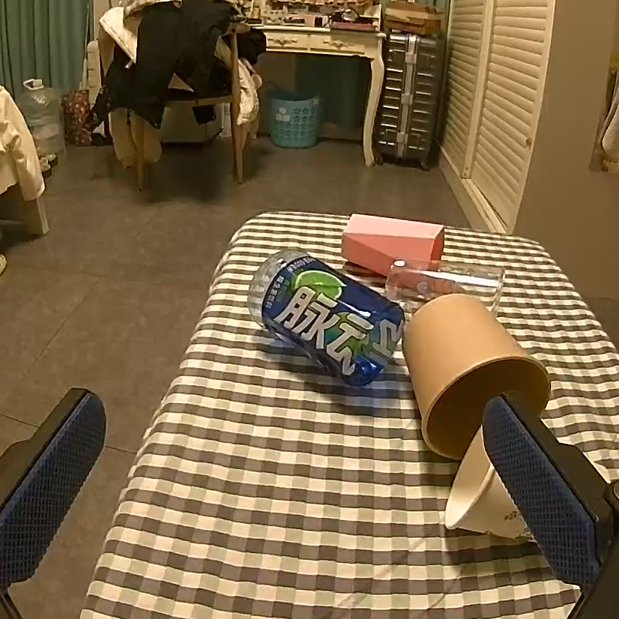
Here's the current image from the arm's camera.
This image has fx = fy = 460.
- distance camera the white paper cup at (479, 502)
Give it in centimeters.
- Looks like 19.1 cm.
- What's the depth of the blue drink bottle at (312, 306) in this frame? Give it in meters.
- Maybe 0.320 m.
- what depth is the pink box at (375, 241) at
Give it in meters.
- It's about 0.441 m away.
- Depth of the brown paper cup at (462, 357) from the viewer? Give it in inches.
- The depth is 9.7 in.
